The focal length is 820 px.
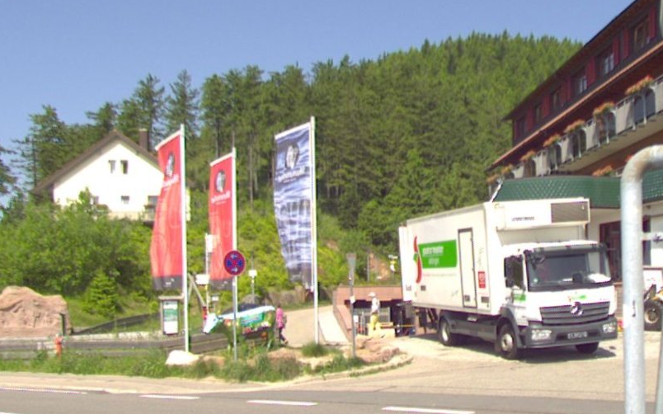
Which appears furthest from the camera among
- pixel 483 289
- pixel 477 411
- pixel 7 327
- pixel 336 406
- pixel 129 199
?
pixel 129 199

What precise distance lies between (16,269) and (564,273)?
32.5m

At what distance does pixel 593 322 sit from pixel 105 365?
1288cm

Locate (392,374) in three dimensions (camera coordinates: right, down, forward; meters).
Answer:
(1.41, 3.73, 18.66)

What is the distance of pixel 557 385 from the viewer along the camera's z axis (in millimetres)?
14874

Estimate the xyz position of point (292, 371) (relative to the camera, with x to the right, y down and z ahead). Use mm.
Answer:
(-860, 3553, 18183)

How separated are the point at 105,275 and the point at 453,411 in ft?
130

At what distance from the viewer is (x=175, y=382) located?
1966cm

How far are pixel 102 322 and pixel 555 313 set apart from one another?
96.0 feet

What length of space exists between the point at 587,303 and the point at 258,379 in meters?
7.52

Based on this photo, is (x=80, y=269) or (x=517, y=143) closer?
(x=80, y=269)

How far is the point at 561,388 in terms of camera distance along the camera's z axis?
14531 mm

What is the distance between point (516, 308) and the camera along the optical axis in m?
18.2

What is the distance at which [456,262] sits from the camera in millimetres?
21325

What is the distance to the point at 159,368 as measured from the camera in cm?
2010

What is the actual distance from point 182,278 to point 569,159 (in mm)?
26751

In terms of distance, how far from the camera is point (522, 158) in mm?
55425

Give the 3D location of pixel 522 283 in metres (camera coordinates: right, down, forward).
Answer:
(4.52, 1.75, 19.06)

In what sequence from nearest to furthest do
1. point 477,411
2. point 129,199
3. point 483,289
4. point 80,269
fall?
1. point 477,411
2. point 483,289
3. point 80,269
4. point 129,199

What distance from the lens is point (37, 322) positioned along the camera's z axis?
36.5 meters

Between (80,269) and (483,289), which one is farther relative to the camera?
(80,269)

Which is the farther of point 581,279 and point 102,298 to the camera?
point 102,298

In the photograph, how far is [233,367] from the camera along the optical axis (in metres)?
18.6
